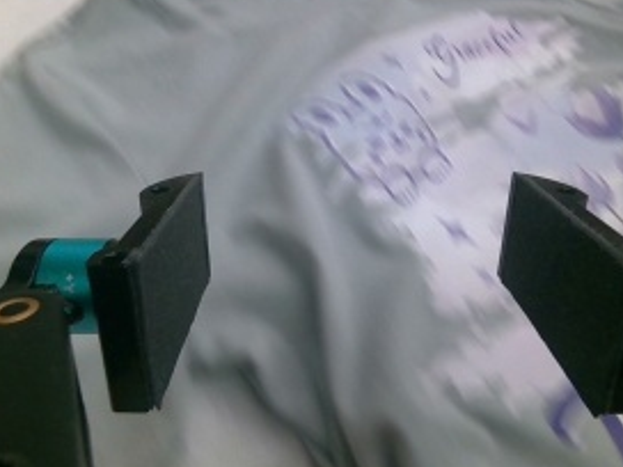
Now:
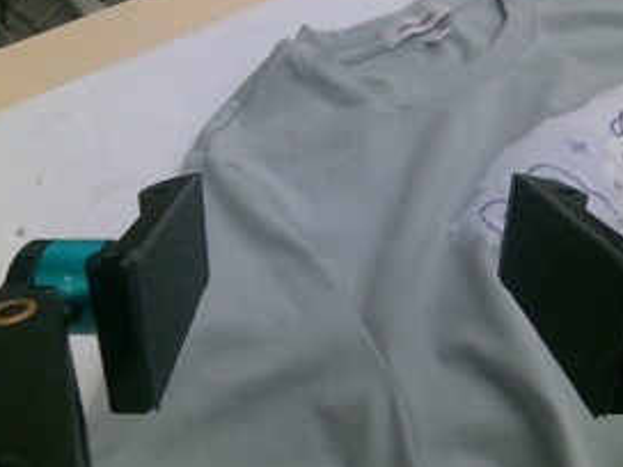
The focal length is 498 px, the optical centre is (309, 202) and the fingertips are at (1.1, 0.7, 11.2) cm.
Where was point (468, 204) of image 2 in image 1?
[284, 108]
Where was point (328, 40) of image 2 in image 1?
out of view
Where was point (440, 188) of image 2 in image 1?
[260, 95]
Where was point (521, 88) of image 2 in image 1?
[353, 19]
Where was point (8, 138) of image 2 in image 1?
out of view
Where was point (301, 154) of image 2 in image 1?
[127, 68]
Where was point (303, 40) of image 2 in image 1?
out of view
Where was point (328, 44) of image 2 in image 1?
out of view
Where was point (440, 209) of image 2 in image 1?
[260, 115]
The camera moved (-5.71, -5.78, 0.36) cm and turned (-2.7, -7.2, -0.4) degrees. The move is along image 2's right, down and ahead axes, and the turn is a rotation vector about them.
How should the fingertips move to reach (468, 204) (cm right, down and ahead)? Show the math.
Match in image 1: (284, 108)
Lens distortion: small
With the camera's turn undone = (284, 108) rotated by (2.7, 7.2, 0.4) degrees = (347, 83)
Shift in x = 347 - 468 = -121 px
Pixels from centre = 347 - 309 = 38 px
Depth = (focal length * move right - pixels from centre * move ahead) / shift = (498 * (-5.71) - 38 * 0.36) / (-121) = (-2843.58 - 13.68) / (-121) = -2857.26 / (-121) = 23.6 cm
Right of the camera = (x - centre x) * depth / focal length = (468 - 309) * 23.6 / 498 = 7.5 cm
Down from the camera = (y - centre y) * depth / focal length = (204 - 202) * 23.6 / 498 = 0.1 cm
From the fingertips = (right, down, depth) - fingertips = (7.5, 0.1, 23.6) - (1.1, 0.7, 11.2) = (6.4, -0.6, 12.4) cm
If I closed now, would that point be between the fingertips? no
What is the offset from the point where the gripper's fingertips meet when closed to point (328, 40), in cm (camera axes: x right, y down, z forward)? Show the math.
Match in image 1: out of view, so can't triangulate
Estimated depth: about 30.4 cm
Right of the camera = (x - centre x) * depth / focal length = (328 - 309) * 30.4 / 498 = 1.2 cm
Down from the camera = (y - centre y) * depth / focal length = (40 - 202) * 30.4 / 498 = -9.9 cm
From the fingertips = (right, down, depth) - fingertips = (1.2, -9.9, 30.4) - (1.1, 0.7, 11.2) = (0.1, -10.6, 19.2) cm
If I closed now, would that point be between the fingertips? no
